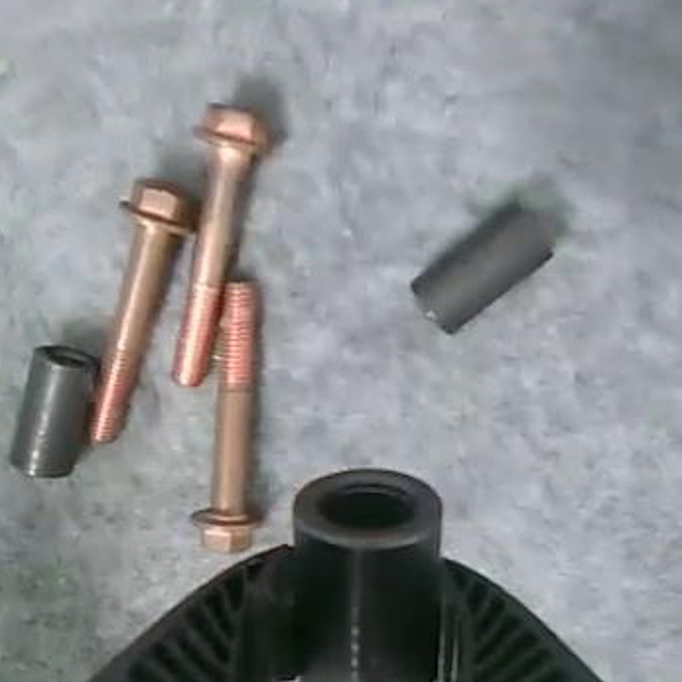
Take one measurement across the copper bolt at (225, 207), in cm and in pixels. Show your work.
True span ≈ 6.9 cm
Opposite edges: (208, 372), (236, 109)
Apparent span = sqrt((236 - 208)^2 + (372 - 109)^2) = 264 px
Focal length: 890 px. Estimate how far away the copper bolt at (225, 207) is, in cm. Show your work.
Distance = focal length * true span / apparent span = 890 * 6.9 / 264 = 23.3 cm
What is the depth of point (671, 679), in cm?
25.4
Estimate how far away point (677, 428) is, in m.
0.238
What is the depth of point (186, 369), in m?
0.244
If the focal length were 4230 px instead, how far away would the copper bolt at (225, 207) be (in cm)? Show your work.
Distance = focal length * true span / apparent span = 4230 * 6.9 / 264 = 110.6 cm
